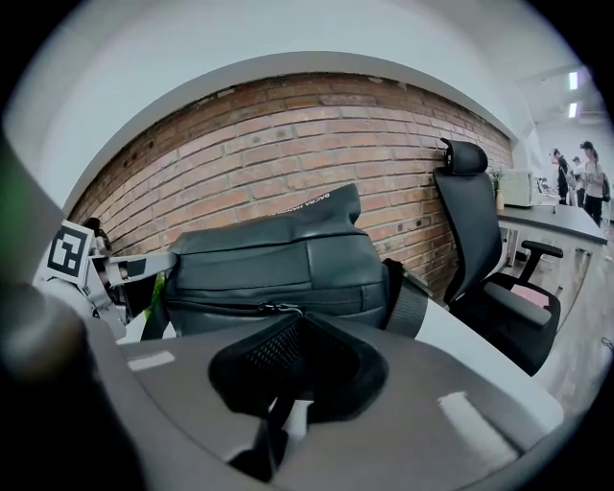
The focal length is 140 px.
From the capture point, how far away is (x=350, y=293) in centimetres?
9.7

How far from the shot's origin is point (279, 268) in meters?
0.12

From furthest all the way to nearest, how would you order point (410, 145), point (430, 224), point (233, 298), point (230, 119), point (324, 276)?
point (430, 224), point (410, 145), point (230, 119), point (233, 298), point (324, 276)

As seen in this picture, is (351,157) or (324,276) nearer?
(324,276)

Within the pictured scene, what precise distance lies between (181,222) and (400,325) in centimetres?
64.4

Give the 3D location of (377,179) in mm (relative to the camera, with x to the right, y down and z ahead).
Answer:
(259, -231, 472)

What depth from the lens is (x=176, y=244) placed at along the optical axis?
0.18m

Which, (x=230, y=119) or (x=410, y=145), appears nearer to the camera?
(x=230, y=119)

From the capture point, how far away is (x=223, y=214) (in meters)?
0.44

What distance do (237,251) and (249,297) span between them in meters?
0.05

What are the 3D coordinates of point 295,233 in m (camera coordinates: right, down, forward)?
(-0.009, -0.008, 0.125)

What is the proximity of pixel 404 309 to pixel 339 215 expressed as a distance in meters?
0.09

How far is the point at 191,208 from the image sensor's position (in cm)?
42.4

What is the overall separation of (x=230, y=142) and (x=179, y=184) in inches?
9.38

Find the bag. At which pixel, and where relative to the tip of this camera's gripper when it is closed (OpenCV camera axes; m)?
(278, 259), offset (-0.016, -0.039, 0.013)

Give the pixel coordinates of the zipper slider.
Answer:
(275,307)

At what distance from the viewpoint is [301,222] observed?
135 mm

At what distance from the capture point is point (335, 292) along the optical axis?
0.325ft

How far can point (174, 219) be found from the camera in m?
0.42
